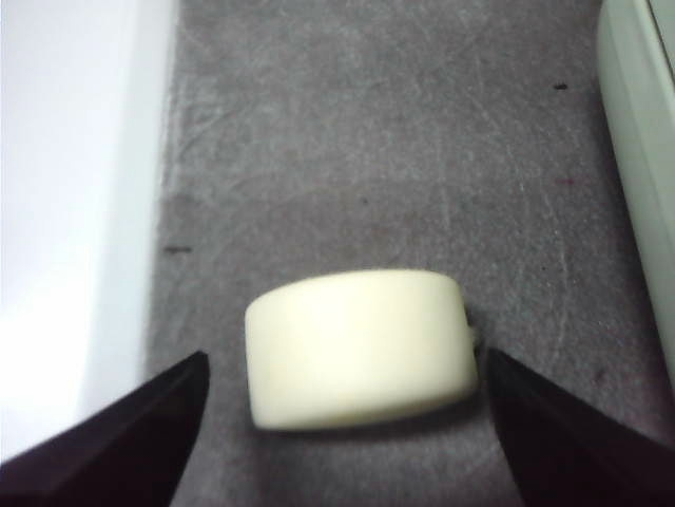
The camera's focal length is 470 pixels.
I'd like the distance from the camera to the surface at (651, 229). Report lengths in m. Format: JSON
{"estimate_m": 0.128}
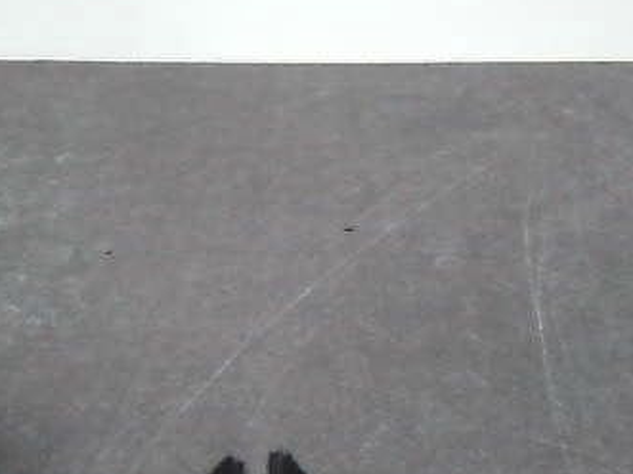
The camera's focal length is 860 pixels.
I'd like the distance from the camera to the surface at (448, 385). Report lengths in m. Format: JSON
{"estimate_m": 0.349}
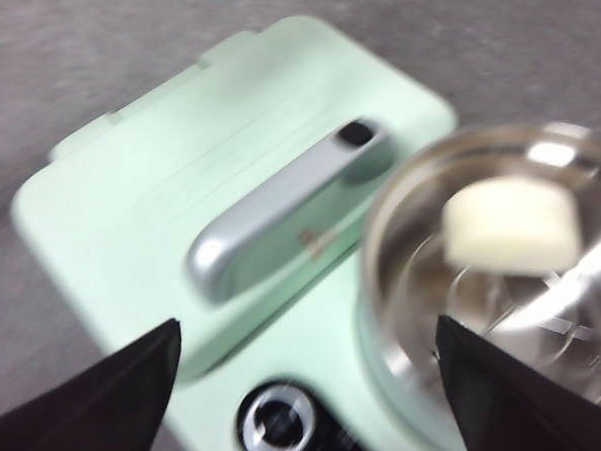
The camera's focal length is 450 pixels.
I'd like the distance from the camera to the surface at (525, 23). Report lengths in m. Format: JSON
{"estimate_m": 0.452}
